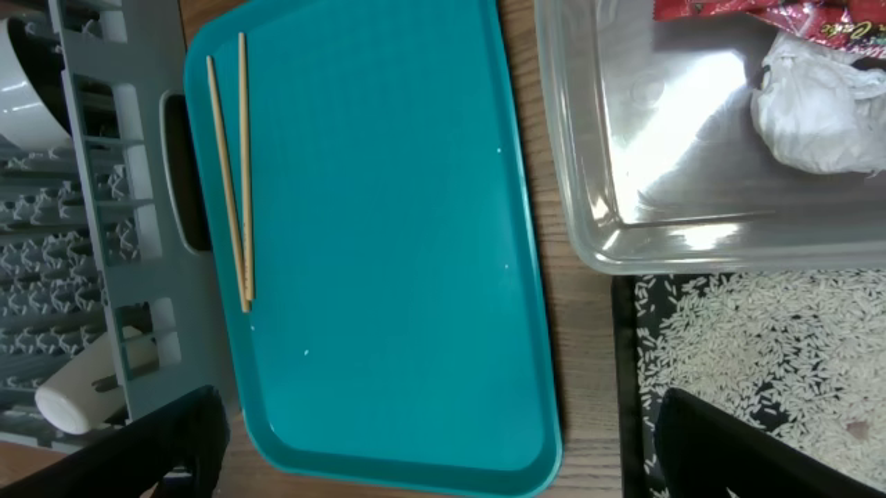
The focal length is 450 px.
For the arm to point straight at the white tissue, its up/down shift in the gripper's own frame is 4.7 cm up.
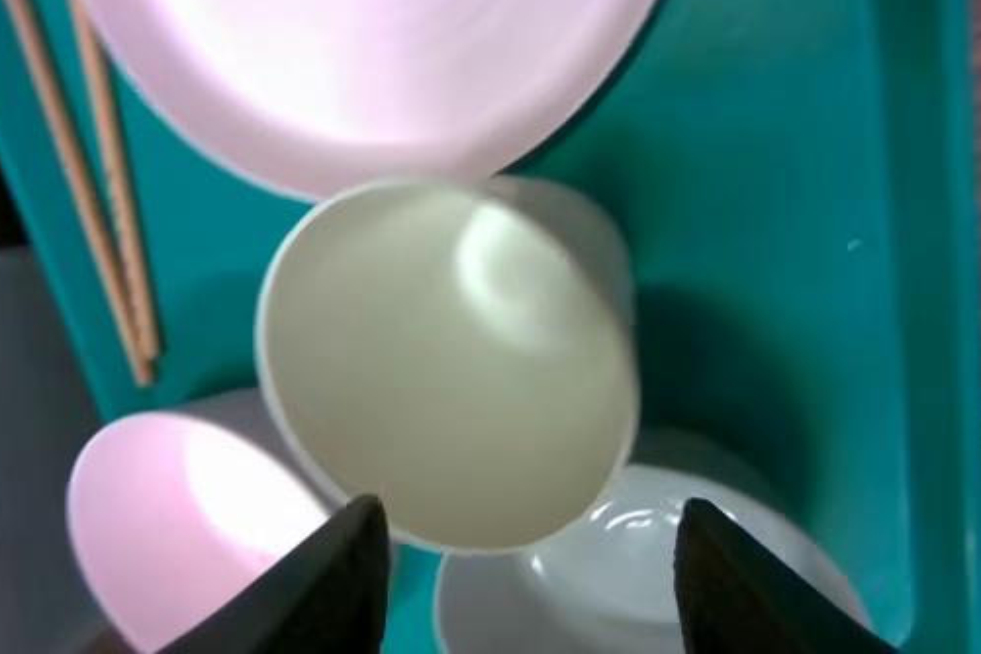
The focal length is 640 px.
For the arm to point straight at the white plate at pixel (341, 65), its up/down shift in the gripper's own frame is 5.6 cm up.
